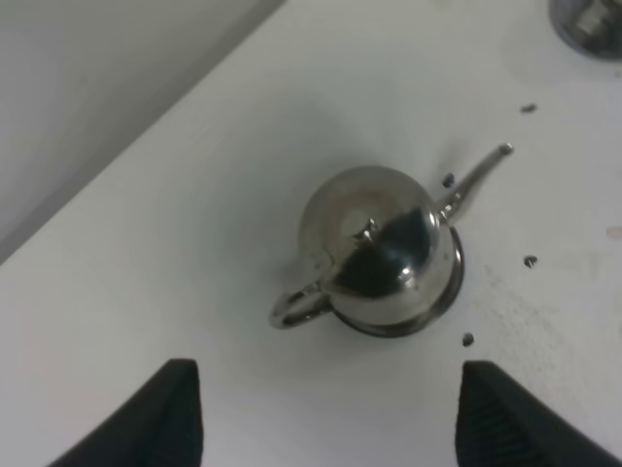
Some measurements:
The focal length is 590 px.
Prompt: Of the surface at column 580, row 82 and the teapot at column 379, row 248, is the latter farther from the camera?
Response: no

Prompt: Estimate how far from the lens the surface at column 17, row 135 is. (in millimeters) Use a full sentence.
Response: The image puts the surface at column 17, row 135 at a depth of 441 millimeters.

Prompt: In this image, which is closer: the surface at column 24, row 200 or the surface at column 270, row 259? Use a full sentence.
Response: Comparing how far the surface at column 24, row 200 and the surface at column 270, row 259 are from the camera, the nearer is the surface at column 270, row 259.

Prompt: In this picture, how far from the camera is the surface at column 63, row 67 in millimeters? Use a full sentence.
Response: The image puts the surface at column 63, row 67 at a depth of 428 millimeters.

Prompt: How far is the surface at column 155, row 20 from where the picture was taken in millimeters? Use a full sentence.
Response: The range from the camera to the surface at column 155, row 20 is 454 millimeters.

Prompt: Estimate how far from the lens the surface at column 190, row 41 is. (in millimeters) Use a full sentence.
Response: The range from the camera to the surface at column 190, row 41 is 480 millimeters.

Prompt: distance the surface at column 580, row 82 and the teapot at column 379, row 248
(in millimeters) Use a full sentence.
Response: The actual distance between the surface at column 580, row 82 and the teapot at column 379, row 248 is close to 196 millimeters.

